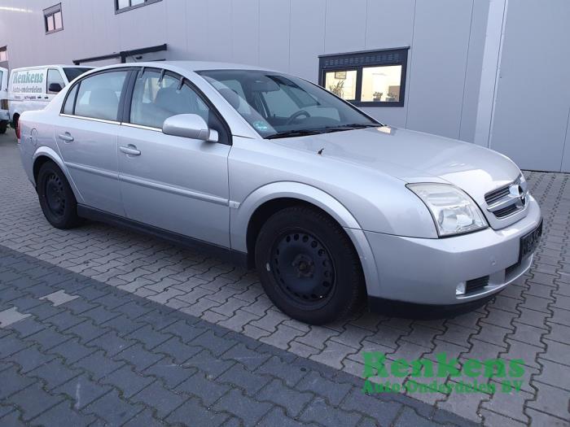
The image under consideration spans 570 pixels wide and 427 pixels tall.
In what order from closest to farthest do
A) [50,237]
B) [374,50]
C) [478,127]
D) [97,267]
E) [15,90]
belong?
[97,267] < [50,237] < [478,127] < [374,50] < [15,90]

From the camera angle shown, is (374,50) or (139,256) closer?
(139,256)

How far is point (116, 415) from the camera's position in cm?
210

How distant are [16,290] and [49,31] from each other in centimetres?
1883

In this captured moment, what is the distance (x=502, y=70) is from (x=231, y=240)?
6.65 meters

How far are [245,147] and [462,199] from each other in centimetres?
135

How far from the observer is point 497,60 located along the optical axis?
6.41 metres

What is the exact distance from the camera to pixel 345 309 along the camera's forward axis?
104 inches

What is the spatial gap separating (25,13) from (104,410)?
2306 cm

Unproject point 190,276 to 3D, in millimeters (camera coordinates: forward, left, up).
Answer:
(3676, 762, -504)

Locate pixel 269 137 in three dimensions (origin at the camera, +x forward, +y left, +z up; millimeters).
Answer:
(2957, 103, 495)

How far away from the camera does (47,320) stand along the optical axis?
295 cm

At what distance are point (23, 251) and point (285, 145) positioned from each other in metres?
2.89

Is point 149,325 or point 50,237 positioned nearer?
point 149,325

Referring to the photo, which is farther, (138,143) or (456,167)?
(138,143)

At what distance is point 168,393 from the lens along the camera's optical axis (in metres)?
2.25

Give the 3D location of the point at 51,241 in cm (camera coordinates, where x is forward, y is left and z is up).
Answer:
(451, 230, -27)

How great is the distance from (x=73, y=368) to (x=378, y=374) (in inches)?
63.6

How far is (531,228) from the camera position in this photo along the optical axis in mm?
2770

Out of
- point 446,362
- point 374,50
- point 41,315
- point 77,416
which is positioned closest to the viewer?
point 77,416

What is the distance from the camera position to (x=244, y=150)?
293 cm

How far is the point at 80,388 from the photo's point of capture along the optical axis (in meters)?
2.28

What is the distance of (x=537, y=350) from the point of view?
2.63 meters
